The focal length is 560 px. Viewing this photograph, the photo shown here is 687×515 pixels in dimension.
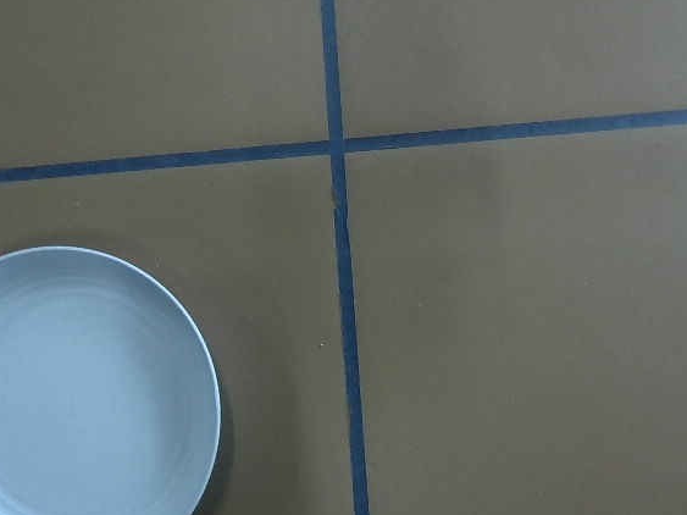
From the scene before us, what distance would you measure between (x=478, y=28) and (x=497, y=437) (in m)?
0.295

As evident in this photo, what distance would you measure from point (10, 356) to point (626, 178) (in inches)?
18.22

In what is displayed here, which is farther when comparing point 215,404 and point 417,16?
point 417,16

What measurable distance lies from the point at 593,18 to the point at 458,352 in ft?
0.856

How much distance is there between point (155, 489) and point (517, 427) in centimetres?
26.0

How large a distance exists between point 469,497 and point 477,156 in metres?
0.242

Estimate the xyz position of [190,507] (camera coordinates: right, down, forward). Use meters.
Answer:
(-0.103, 0.168, 0.378)

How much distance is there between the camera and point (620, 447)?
0.393 m

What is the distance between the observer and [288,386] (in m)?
0.404

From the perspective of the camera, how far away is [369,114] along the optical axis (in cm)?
41.4

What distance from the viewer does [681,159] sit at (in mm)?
403

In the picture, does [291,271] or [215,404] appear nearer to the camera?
[215,404]

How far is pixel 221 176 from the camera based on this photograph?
41.5 cm

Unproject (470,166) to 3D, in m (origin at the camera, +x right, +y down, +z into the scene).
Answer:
(0.092, -0.066, 0.409)

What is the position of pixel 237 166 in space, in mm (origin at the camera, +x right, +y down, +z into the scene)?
(-78, -67, 415)

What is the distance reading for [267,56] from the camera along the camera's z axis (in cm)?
41.9

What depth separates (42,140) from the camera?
42.2 cm

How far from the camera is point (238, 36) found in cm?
42.1

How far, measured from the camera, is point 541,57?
412mm

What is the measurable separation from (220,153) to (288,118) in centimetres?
5.6
